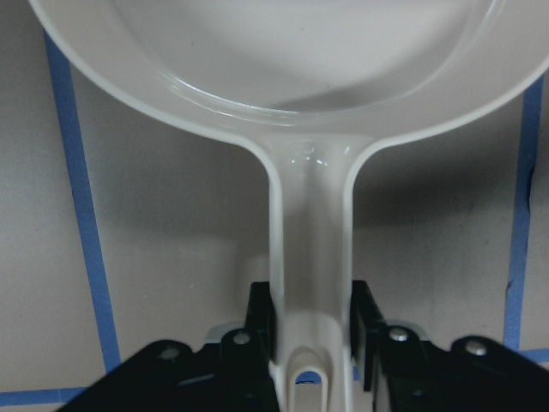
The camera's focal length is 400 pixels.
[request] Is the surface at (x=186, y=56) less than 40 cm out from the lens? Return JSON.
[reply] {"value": true}
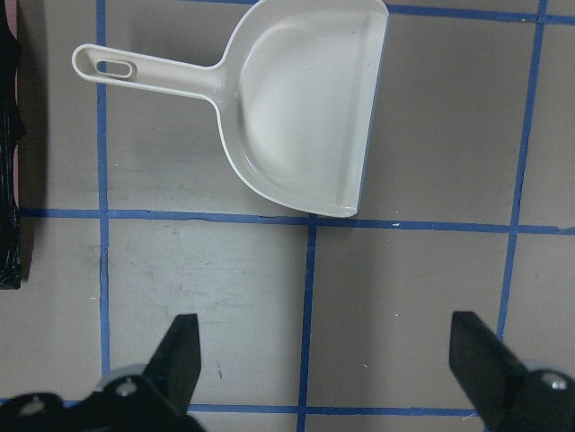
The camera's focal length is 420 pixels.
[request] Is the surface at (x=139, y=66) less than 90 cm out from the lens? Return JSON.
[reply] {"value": true}
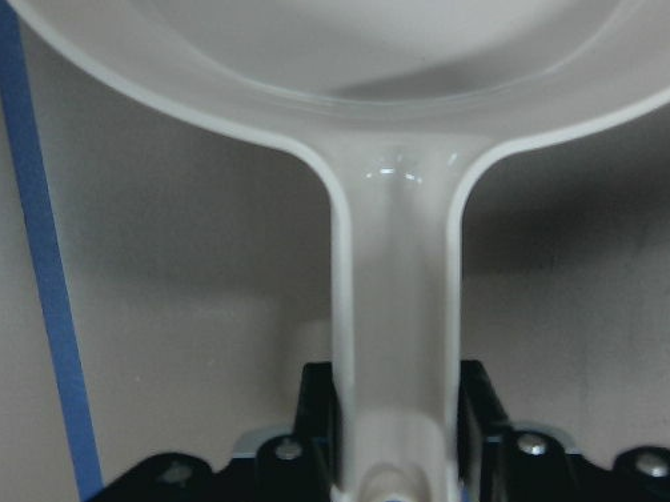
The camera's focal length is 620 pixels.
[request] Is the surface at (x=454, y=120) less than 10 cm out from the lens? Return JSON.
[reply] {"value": false}
